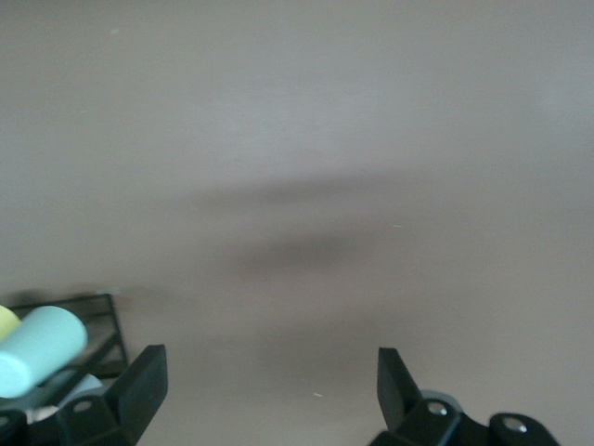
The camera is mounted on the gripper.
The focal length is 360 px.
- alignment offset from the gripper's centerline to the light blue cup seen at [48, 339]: 26.9 cm left and 9.7 cm down
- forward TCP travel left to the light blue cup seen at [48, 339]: 23.0 cm
